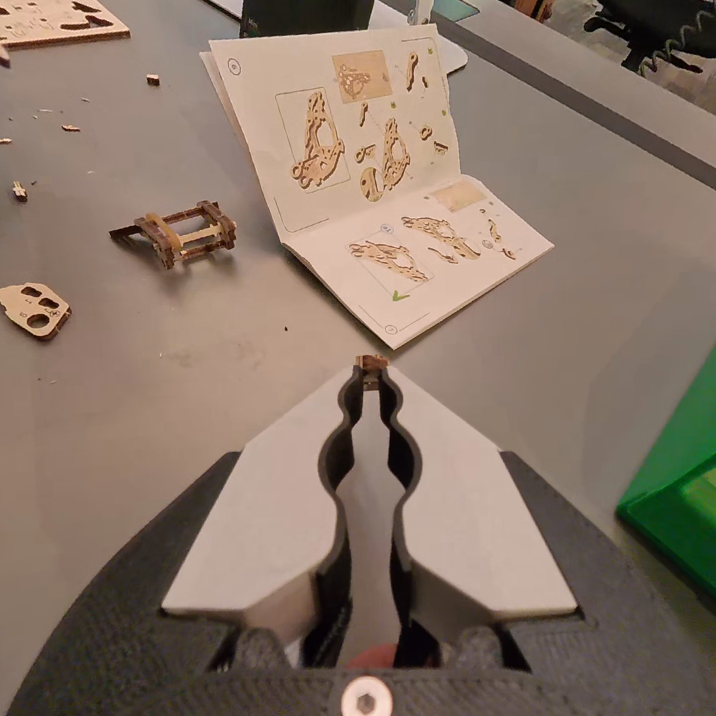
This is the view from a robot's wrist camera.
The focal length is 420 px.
**Question:** Is point column 703, row 380 further away from the camera than point column 504, row 40?
A) No B) Yes
**Answer:** A) No

**Question:** Depth reading at point column 50, row 425?
A) 508 mm B) 289 mm C) 164 mm
**Answer:** C) 164 mm

**Question:** what is distance of point column 303, row 173 to the camera
A) 2147 mm B) 1047 mm C) 510 mm D) 249 mm
**Answer:** D) 249 mm

